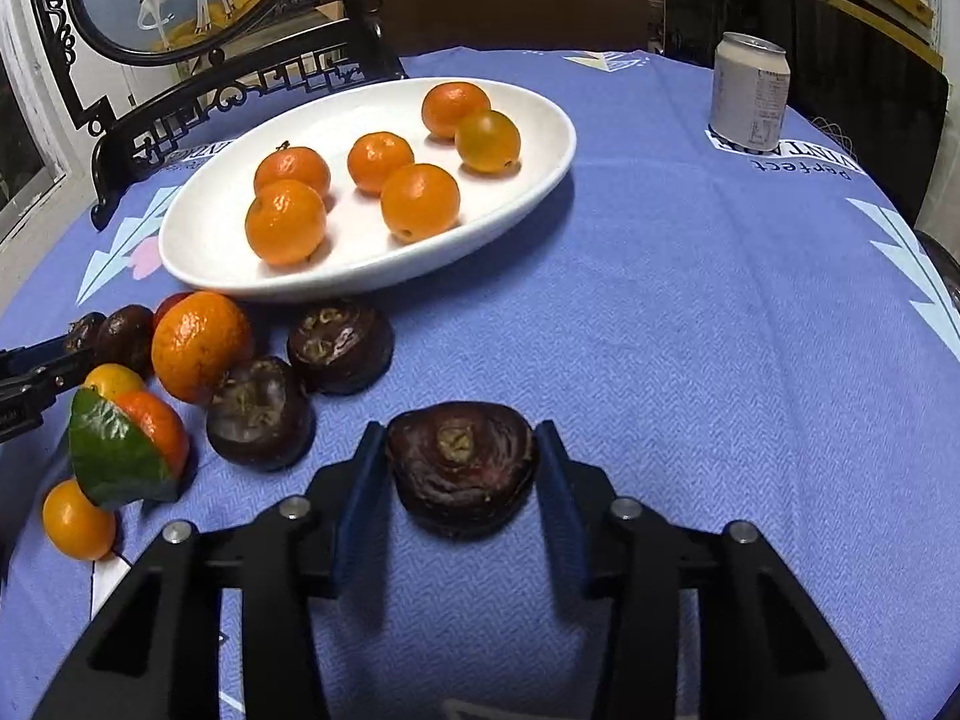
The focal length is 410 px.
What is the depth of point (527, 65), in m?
0.395
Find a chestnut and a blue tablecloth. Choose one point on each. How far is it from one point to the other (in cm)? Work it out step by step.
Chestnut: pixel (462, 470), depth ≈ 10.1 cm
Blue tablecloth: pixel (691, 304), depth ≈ 15.3 cm
Offset in the image plane ≈ 10.8 cm
Depth offset = 15.3 - 10.1 = 5.2 cm
Distance = √(offset in the image plane² + depth offset²) = √(10.8² + 5.2²) = 12.0 cm
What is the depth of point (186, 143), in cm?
37.3
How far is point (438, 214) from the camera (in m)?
0.169
